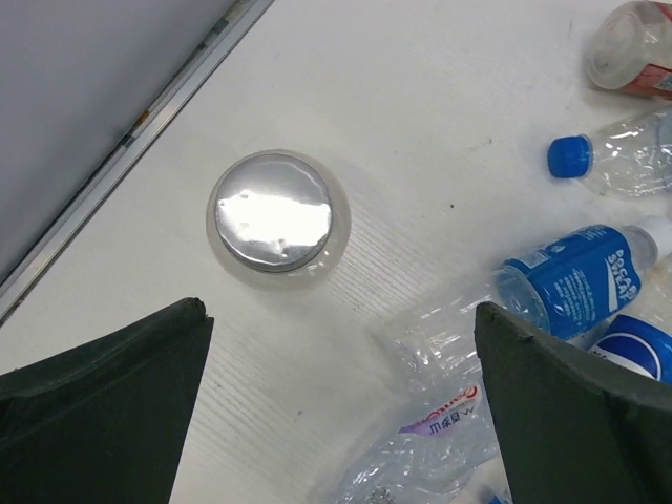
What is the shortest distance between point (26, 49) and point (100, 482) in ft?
0.807

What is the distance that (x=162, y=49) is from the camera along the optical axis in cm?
33.4

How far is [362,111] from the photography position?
0.341 m

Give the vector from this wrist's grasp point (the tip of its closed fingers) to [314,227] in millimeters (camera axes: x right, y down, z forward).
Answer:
(-10, -30, 54)

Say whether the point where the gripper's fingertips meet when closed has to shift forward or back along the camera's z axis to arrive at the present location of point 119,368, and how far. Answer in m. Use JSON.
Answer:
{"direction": "back", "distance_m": 0.054}

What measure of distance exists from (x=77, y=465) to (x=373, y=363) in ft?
0.845

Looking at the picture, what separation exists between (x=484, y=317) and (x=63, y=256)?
0.993 ft

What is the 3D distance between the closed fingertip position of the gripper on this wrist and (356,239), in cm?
18.6

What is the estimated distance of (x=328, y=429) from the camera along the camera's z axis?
32.0 cm

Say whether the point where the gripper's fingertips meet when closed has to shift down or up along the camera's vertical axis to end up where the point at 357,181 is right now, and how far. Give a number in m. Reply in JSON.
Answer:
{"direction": "up", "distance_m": 0.071}

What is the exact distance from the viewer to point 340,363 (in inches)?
12.76

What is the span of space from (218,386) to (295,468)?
3.09 inches

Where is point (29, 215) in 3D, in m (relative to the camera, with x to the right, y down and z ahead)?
(-0.215, -0.025, 0.326)

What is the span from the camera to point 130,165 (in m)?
0.335

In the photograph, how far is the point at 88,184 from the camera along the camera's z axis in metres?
0.338

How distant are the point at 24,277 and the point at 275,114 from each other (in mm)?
213

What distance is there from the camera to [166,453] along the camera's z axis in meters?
0.118

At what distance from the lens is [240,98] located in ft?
1.113

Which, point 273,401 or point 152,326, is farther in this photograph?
point 273,401

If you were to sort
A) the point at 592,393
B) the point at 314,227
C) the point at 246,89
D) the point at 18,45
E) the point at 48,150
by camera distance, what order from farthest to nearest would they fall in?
the point at 246,89, the point at 48,150, the point at 18,45, the point at 314,227, the point at 592,393

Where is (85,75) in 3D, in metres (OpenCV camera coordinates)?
(-0.157, -0.111, 0.290)

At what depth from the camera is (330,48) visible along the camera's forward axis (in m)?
0.344

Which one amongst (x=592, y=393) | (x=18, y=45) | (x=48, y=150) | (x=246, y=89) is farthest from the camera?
(x=246, y=89)

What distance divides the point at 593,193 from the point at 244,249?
0.919ft

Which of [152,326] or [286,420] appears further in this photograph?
[286,420]

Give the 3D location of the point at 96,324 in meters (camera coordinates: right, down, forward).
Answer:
(-0.167, 0.051, 0.321)
